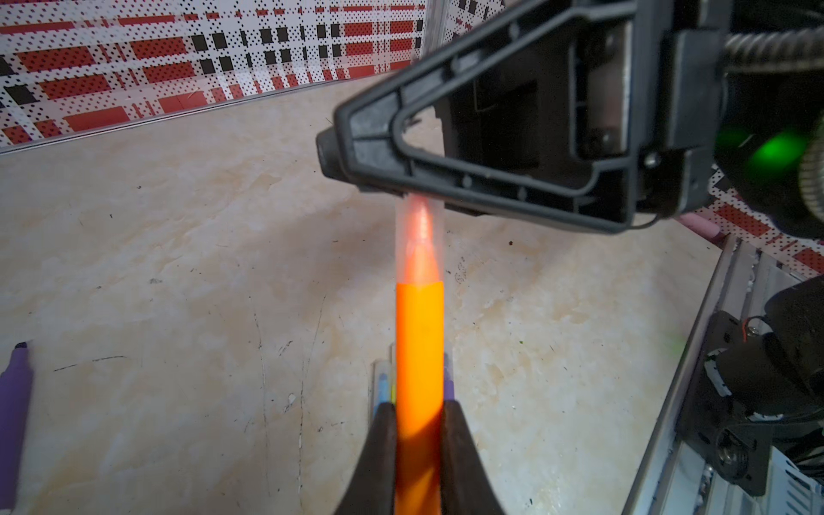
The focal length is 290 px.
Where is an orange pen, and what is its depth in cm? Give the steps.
Pixel: (413, 324)
Edge pixels: (395, 354), (443, 354)
Apparent size = 443 - 395 = 48 px
True size: about 1.3 cm
Depth = focal length * true size / apparent size = 290 * 1.3 / 48 = 7.9 cm
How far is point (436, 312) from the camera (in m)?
0.080
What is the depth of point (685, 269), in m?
0.428
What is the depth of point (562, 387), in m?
0.291
